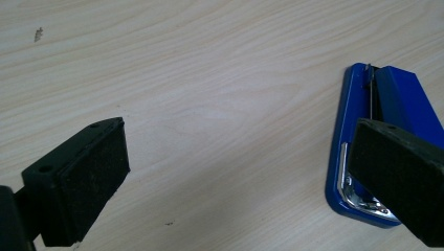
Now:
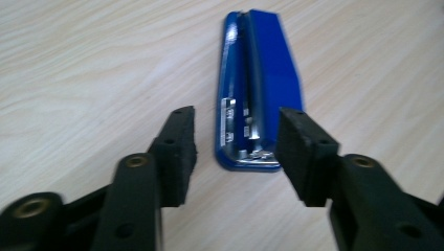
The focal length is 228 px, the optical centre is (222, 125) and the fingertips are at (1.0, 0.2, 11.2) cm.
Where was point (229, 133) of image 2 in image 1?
[349, 177]
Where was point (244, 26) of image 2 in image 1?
[373, 78]
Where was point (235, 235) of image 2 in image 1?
out of view
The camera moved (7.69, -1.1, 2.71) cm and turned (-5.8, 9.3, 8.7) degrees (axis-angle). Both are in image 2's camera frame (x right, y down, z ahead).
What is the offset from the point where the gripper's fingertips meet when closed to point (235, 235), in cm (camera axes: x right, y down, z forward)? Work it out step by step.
Match in image 1: out of view, so can't triangulate
Estimated depth ≈ 15.5 cm
Right of the camera = (x - centre x) · depth / focal length = (235 - 222) · 15.5 / 228 = 0.9 cm
Down from the camera = (y - centre y) · depth / focal length = (235 - 125) · 15.5 / 228 = 7.5 cm
Offset = (right, down, depth) - fingertips = (0.9, 7.5, 15.5) - (1.0, 0.2, 11.2) = (-0.1, 7.3, 4.3) cm
Between the fingers? no
